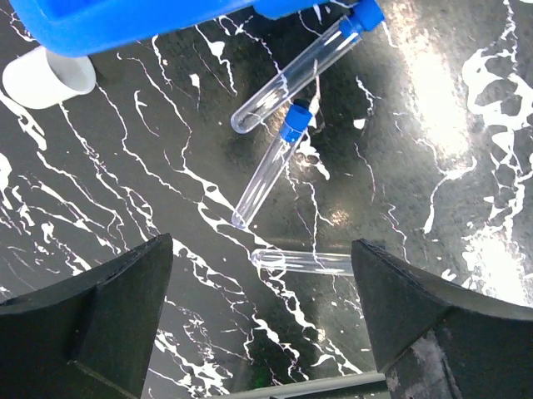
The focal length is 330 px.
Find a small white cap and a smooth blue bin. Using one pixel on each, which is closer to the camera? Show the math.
Small white cap: at (39, 79), depth ≈ 16.2 cm
Smooth blue bin: at (72, 28), depth ≈ 8.7 cm
Comparison: 8.7 < 16.2
Closer to the camera: smooth blue bin
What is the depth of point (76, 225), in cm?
24.8
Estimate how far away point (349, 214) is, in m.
0.20
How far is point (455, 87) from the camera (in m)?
0.15
